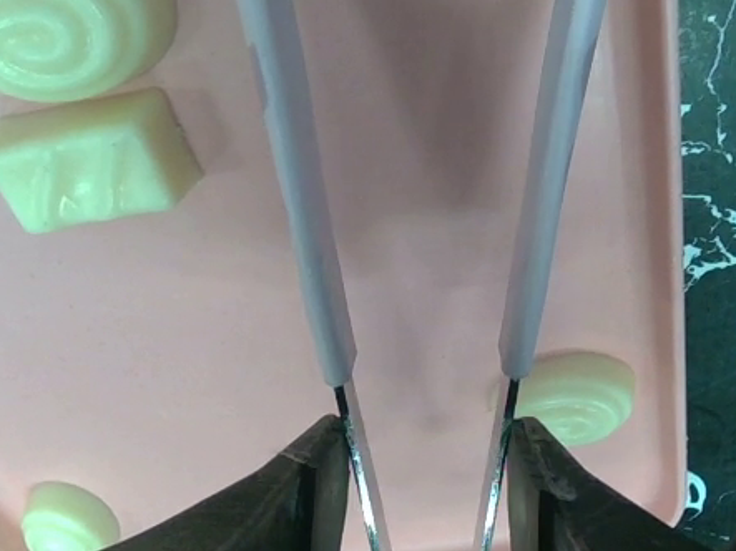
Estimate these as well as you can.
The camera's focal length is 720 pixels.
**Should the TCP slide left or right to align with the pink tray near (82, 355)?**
left

